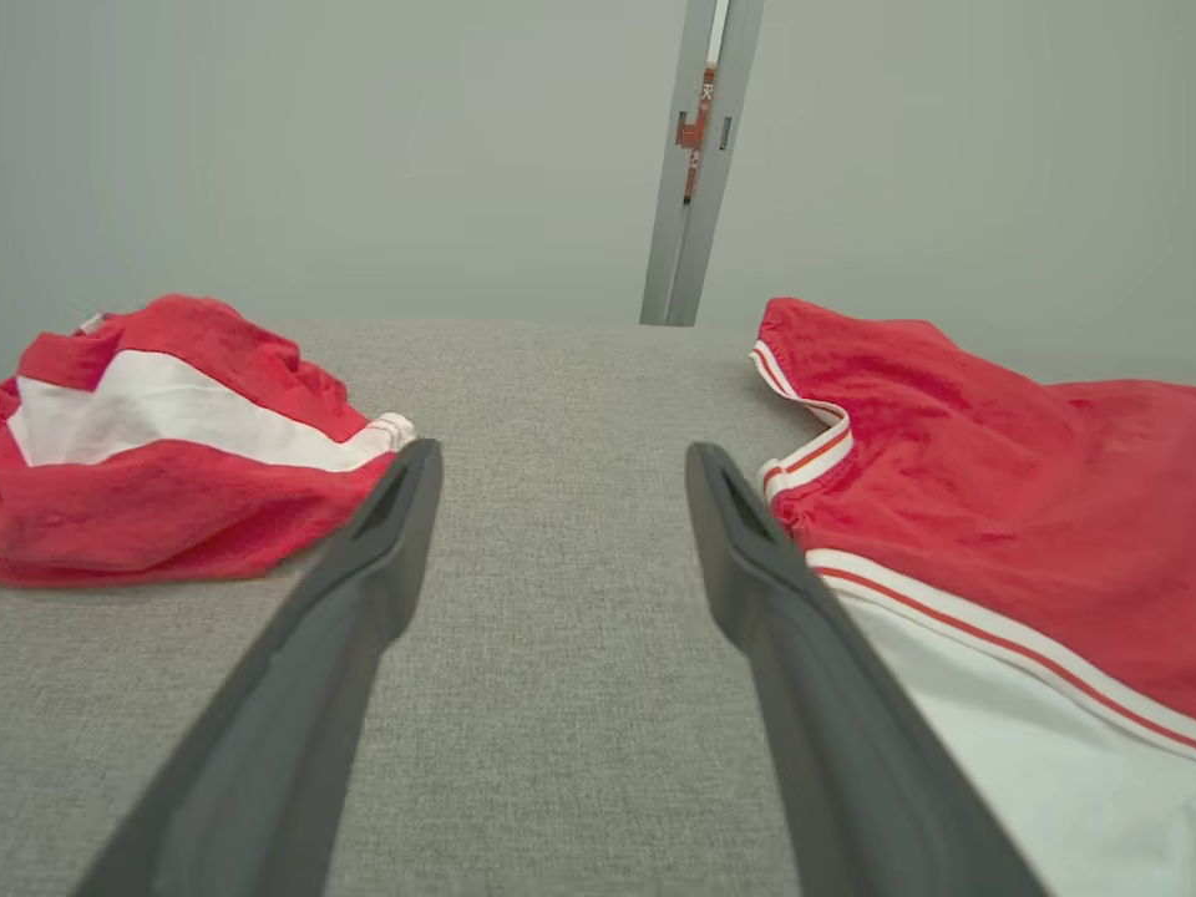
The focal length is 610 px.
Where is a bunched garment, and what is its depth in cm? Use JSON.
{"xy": [158, 436], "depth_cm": 21.3}
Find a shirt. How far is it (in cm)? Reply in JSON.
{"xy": [1055, 523], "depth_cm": 25.8}
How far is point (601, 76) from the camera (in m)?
0.653
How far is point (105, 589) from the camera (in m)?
0.232
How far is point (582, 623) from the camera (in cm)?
23.2
